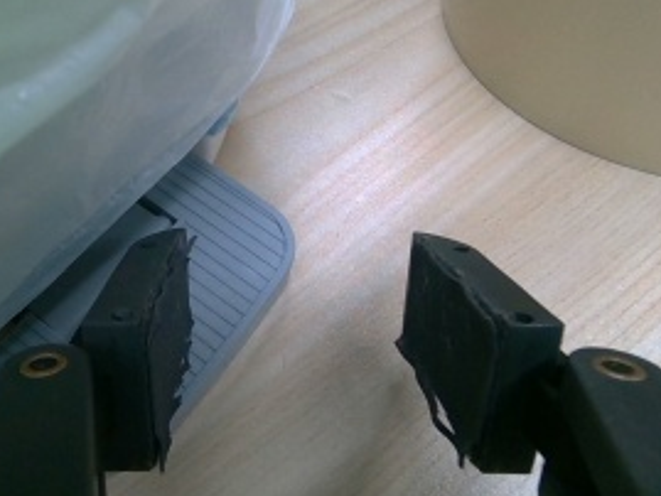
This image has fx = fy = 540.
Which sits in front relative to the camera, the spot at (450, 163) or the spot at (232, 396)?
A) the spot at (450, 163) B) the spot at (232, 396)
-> B
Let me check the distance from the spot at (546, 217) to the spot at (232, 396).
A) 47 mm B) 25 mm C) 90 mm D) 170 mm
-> C
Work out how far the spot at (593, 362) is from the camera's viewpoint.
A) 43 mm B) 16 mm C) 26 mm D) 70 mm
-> D
